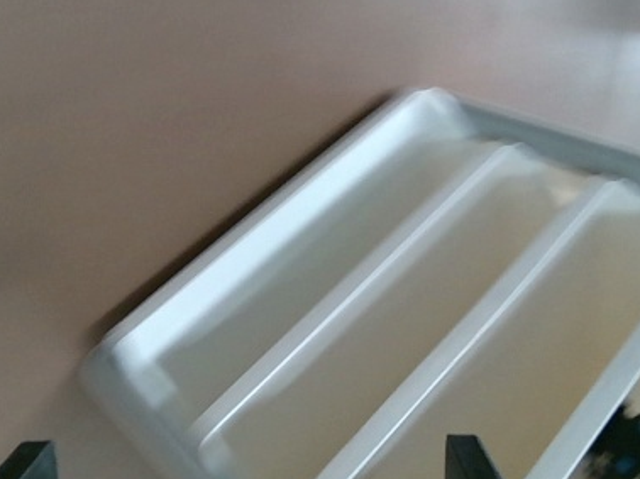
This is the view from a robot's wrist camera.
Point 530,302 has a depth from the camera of 13 inches.
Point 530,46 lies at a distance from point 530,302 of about 11 inches.
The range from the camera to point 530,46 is 21 inches.
